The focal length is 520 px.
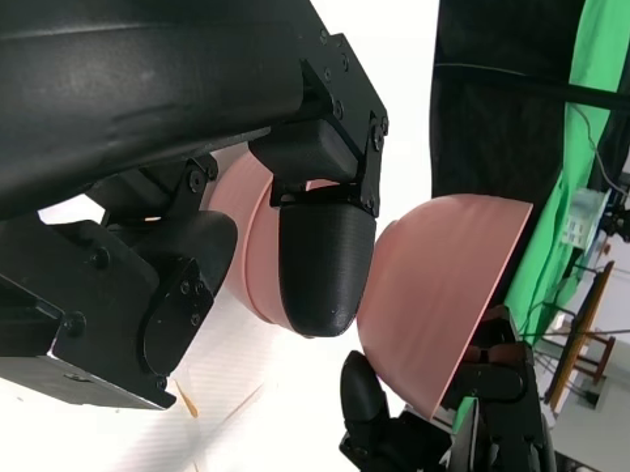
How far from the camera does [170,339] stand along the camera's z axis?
0.336 ft

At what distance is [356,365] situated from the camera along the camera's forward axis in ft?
0.839

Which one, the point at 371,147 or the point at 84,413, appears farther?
the point at 84,413

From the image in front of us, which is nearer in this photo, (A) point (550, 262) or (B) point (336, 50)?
(B) point (336, 50)

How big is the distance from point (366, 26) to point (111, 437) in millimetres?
354

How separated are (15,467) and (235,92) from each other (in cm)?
27.5

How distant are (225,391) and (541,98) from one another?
0.714m

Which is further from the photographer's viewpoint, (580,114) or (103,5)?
(580,114)

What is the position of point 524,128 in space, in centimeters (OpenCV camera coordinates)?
(35.7, -18.3, 88.5)

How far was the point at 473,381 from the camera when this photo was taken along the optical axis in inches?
8.51

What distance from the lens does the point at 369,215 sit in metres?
0.134

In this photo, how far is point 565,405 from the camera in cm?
153.6

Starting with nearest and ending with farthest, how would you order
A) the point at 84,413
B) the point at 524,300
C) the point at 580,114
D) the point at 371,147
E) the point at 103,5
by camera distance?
the point at 103,5
the point at 371,147
the point at 84,413
the point at 580,114
the point at 524,300

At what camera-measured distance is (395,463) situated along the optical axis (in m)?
0.272

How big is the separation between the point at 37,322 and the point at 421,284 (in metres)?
0.181

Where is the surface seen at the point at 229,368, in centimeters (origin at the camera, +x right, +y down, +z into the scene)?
(-6.7, 10.3, 40.2)

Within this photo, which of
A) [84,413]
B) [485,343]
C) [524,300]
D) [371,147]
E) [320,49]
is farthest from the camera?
[524,300]

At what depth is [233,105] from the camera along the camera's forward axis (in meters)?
0.077

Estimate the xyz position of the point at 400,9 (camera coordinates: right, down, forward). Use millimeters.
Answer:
(75, -199, 459)

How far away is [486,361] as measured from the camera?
0.734 ft

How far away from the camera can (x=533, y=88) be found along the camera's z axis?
807mm

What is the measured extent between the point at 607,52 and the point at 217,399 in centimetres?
78.2

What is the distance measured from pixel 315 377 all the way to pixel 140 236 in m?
0.455
